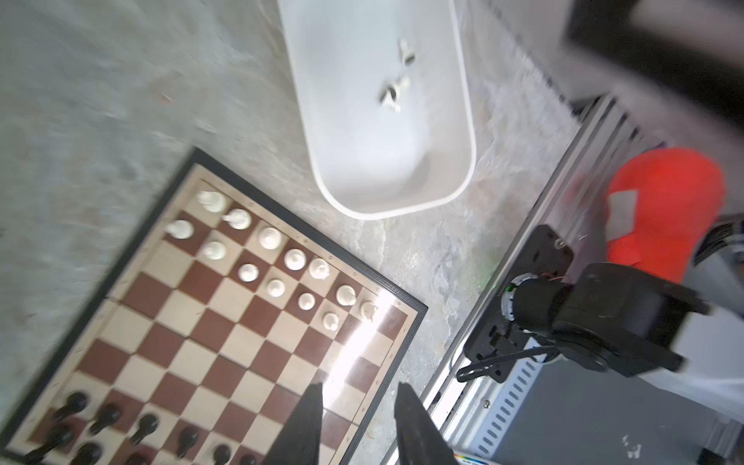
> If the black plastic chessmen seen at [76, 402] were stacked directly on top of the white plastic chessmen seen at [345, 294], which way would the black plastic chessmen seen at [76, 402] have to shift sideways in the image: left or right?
right
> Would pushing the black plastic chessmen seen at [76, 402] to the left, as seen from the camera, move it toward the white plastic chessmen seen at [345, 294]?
no
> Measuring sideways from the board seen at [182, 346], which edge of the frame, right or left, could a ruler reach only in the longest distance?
right
